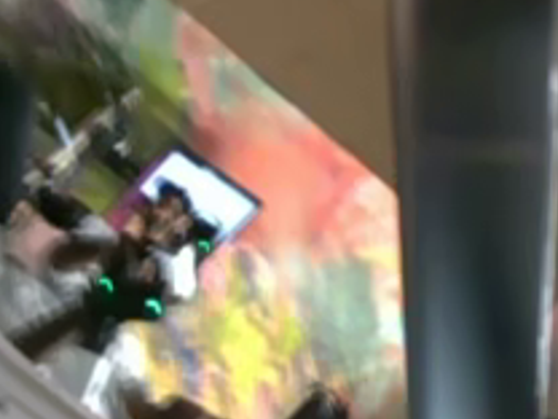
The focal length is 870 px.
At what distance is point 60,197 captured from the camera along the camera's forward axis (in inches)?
86.00

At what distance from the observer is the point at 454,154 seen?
51 mm

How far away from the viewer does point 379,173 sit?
98.5 cm

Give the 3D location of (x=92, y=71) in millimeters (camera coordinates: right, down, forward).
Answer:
(-474, -368, 2478)

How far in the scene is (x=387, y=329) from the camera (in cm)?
286.1

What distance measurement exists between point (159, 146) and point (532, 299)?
8.442 feet

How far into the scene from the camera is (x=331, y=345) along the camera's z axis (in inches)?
116.10

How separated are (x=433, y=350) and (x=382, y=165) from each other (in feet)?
3.059

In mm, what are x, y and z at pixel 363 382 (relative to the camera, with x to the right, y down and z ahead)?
(295, 591, 2997)

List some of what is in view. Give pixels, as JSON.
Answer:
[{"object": "phone", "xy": [199, 200]}]

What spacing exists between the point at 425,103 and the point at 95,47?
2614 mm

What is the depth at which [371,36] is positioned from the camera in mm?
909

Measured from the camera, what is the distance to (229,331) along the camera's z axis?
3.012 m

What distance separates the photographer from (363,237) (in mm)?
2716
